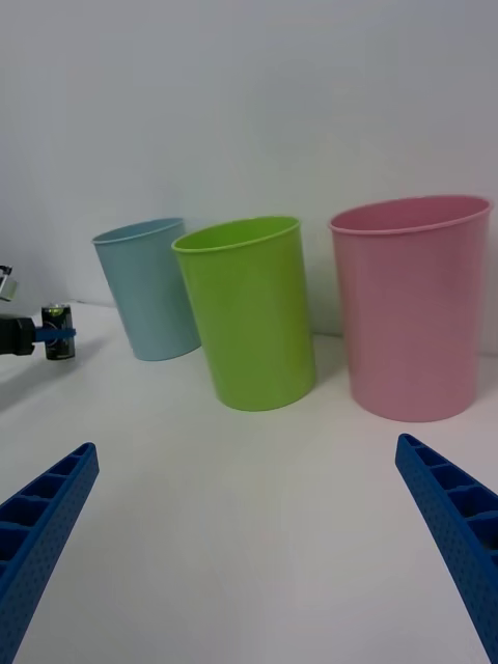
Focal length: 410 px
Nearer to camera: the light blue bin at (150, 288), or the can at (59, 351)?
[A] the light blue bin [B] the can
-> [A] the light blue bin
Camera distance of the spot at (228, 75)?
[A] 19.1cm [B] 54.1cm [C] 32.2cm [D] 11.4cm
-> [B] 54.1cm
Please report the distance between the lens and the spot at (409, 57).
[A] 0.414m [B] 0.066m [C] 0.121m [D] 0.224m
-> [A] 0.414m
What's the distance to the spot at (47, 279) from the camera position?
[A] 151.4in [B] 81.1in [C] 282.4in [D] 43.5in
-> [D] 43.5in
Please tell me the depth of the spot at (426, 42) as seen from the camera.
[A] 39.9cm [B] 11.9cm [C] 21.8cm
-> [A] 39.9cm
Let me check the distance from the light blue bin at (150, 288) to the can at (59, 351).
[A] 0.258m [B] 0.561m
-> [A] 0.258m
